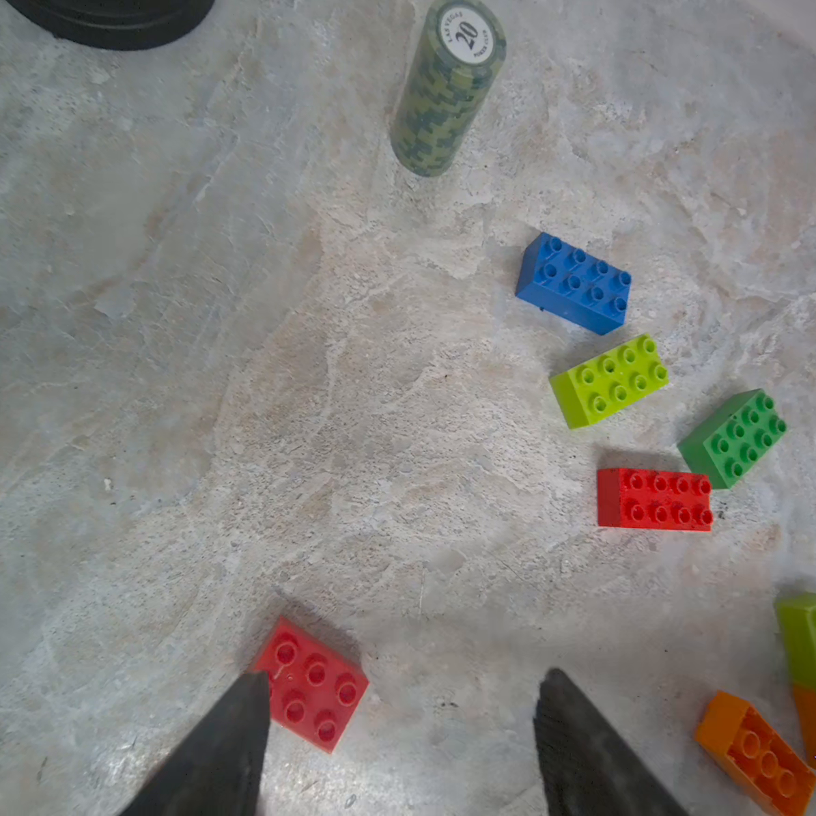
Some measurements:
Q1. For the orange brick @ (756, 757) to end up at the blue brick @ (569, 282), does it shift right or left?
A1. left

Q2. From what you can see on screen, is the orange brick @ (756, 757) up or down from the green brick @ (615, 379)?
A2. down

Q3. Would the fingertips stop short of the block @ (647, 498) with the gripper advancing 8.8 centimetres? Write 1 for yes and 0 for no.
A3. 1

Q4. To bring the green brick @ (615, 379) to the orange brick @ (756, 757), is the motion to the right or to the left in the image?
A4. right

